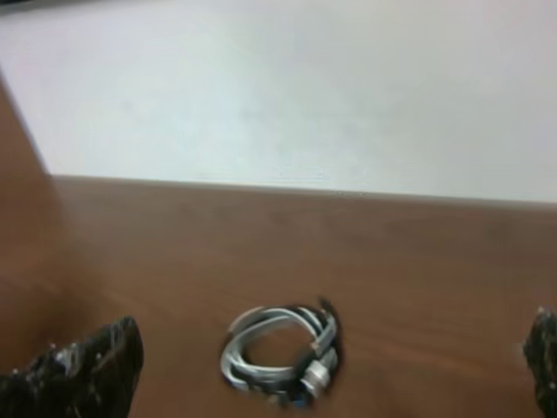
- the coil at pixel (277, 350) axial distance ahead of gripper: 221 millimeters
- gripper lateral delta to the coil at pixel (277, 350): 51 millimeters left
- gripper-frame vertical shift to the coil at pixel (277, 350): 214 millimeters down
